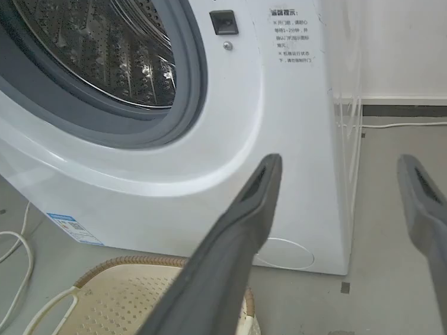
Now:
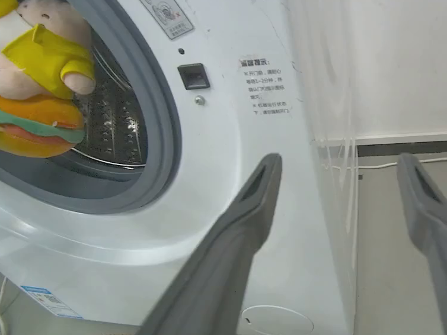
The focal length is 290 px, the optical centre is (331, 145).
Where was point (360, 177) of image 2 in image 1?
[363, 135]
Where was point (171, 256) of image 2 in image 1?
[191, 190]
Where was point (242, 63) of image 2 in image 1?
[272, 12]
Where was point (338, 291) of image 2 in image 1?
[338, 229]
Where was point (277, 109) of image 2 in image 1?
[301, 58]
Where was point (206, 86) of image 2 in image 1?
[235, 32]
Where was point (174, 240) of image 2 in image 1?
[194, 176]
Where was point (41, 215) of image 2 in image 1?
[69, 147]
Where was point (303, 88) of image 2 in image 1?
[326, 40]
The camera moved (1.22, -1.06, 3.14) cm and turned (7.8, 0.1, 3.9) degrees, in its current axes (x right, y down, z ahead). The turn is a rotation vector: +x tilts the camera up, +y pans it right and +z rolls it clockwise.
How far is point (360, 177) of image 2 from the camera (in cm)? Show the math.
In image 1: (363, 135)
Lens distortion: small
Without the rotation = (363, 135) rotated by (-7.8, -0.1, -3.9) degrees = (363, 172)
Shift in y = 172 − 177 = -5 px, too small to triangulate
Depth ≈ 83.0 cm
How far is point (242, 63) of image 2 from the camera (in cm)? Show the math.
In image 1: (272, 12)
Lens distortion: small
Without the rotation = (272, 12) rotated by (-7.8, -0.1, -3.9) degrees = (267, 61)
Shift in x = 267 − 242 = 25 px
Pixels from centre = 267 − 331 = -64 px
Depth = (focal length × move right − pixels from centre × move ahead) / shift = (290 × 1.22 − (-64) × 3.14) / 25 = (353.8 − (-200.96)) / 25 = 554.76 / 25 = 22.2 cm
